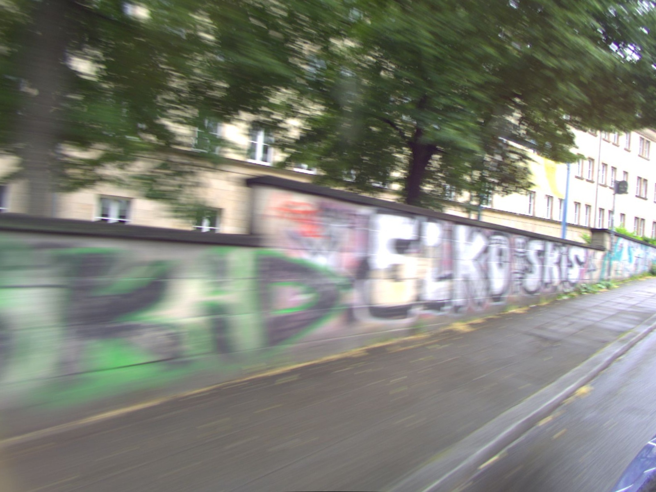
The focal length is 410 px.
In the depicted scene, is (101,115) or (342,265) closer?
(101,115)

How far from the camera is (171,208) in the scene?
424 centimetres

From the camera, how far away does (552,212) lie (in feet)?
102

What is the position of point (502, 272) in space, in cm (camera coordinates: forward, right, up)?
(737, 319, -47)

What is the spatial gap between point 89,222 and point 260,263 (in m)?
1.45

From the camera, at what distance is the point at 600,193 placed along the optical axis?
34.4 m

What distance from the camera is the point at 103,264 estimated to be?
2841 mm

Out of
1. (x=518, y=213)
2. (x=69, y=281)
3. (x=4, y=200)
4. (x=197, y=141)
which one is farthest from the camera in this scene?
(x=518, y=213)

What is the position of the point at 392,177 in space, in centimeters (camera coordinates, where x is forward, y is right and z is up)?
(1124, 178, 183)

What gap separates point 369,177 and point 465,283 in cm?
387

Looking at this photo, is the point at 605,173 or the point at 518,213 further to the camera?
the point at 605,173

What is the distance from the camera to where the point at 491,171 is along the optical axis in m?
8.29

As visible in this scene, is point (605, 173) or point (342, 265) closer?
point (342, 265)

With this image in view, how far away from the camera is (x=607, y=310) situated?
8.08 metres

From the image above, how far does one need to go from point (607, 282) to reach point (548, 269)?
4257 mm

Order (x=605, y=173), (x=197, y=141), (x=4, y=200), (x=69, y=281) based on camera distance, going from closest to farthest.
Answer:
(x=69, y=281) < (x=197, y=141) < (x=4, y=200) < (x=605, y=173)

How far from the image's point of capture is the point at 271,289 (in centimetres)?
386

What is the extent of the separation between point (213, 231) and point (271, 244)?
1.91 feet

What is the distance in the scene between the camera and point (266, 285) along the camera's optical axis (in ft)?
12.7

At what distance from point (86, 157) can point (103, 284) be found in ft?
23.8

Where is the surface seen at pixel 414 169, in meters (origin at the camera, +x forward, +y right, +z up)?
(7.71, 1.65, 1.41)

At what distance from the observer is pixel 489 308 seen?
7027mm

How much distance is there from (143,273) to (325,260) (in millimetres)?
1871
